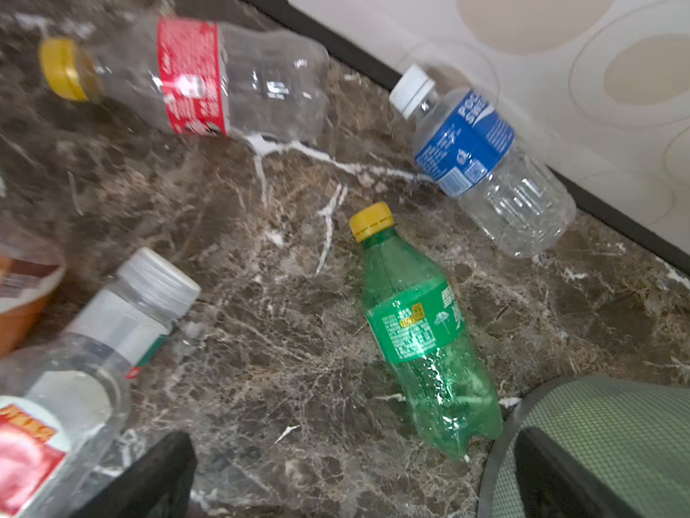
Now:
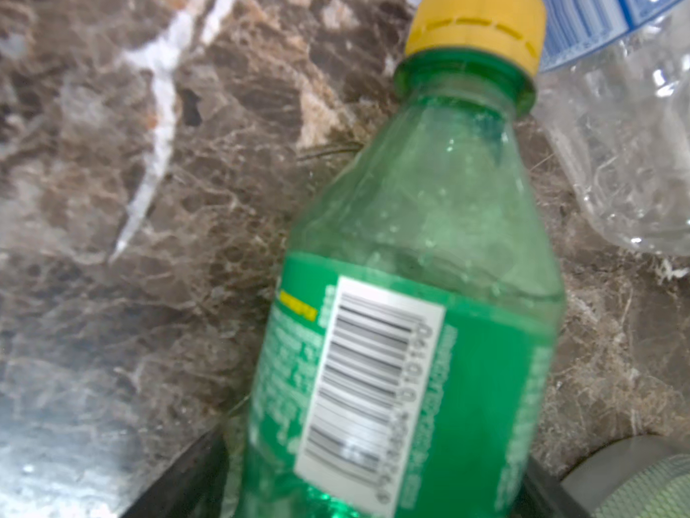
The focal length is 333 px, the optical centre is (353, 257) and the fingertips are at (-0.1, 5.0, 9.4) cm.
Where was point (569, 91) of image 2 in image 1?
[466, 202]
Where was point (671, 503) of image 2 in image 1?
[581, 391]
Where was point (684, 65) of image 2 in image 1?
[495, 191]
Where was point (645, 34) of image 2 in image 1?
[479, 184]
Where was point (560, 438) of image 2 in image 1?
[520, 369]
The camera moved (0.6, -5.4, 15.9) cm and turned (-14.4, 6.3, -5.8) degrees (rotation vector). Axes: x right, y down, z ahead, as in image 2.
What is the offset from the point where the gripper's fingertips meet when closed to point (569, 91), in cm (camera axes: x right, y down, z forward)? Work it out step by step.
In image 1: (466, 202)
Lens distortion: small
Corrected for the turn = (466, 202) rotated by (14.4, -6.3, 5.8) degrees = (442, 125)
Parallax in x = 442 - 569 = -127 px
Pixels from centre = 442 - 353 = 89 px
Depth = (focal length × move right - pixels from centre × move ahead) / parallax = (333 × 0.6 - 89 × 15.9) / (-127) = (199.8 - 1415.1) / (-127) = -1215.3 / (-127) = 9.6 cm
Right of the camera ≈ 6.2 cm
Down from the camera ≈ -4.5 cm
From the fingertips = (right, down, depth) - fingertips = (6.2, -4.5, 9.6) - (-0.1, 5.0, 9.4) = (6.3, -9.5, 0.2) cm
Between the fingers? no
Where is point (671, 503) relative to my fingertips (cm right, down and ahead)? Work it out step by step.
In image 1: (581, 391)
Lens distortion: small
Corrected for the turn = (581, 391) rotated by (14.4, -6.3, 5.8) degrees = (509, 313)
Parallax in y = 313 - 503 = -190 px
Pixels from centre = 313 - 257 = 56 px
Depth = (focal length × move down - pixels from centre × move ahead) / parallax = (333 × (-5.4) - 56 × 15.9) / (-190) = (-1798.2 - 890.4) / (-190) = -2688.6 / (-190) = 14.2 cm
Right of the camera ≈ 13.6 cm
Down from the camera ≈ 9.9 cm
From the fingertips = (right, down, depth) - fingertips = (13.6, 9.9, 14.2) - (-0.1, 5.0, 9.4) = (13.7, 4.9, 4.8) cm
Between the fingers? no
